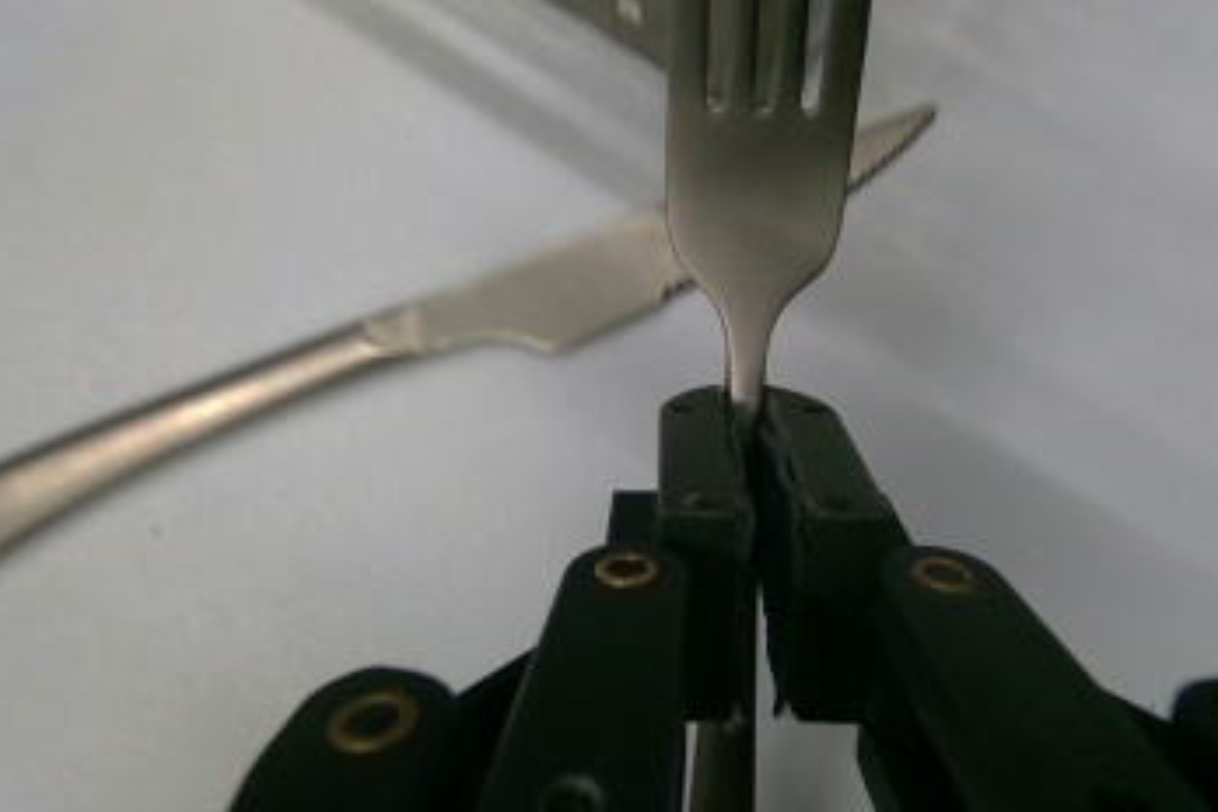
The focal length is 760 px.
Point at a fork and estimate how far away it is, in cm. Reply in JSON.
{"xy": [754, 145], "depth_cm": 9.7}
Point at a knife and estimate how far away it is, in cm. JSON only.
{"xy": [596, 281], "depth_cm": 15.9}
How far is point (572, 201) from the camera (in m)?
0.164
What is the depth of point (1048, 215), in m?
0.158
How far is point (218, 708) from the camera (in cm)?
14.8
